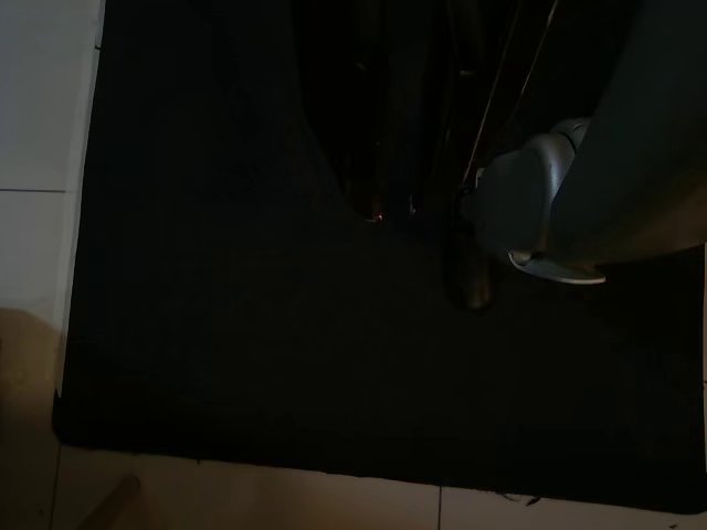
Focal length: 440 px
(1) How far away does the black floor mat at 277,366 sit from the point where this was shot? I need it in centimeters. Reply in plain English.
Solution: From the viewpoint of this photo, the black floor mat at 277,366 is 64.5 cm away.
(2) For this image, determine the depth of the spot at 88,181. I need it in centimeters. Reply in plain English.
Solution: Relative to the camera, the spot at 88,181 sits at a depth of 70.7 cm.
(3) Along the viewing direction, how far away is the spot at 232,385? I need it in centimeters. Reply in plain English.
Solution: In this image, the depth of the spot at 232,385 is roughly 65.3 cm.
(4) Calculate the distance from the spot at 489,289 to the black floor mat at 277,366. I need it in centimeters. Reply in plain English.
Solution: The distance separating the spot at 489,289 and the black floor mat at 277,366 is roughly 32.4 cm.
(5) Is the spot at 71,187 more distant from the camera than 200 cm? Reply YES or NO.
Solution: NO
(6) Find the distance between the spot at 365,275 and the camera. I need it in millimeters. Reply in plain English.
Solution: Relative to the camera, the spot at 365,275 sits at a depth of 630 mm.
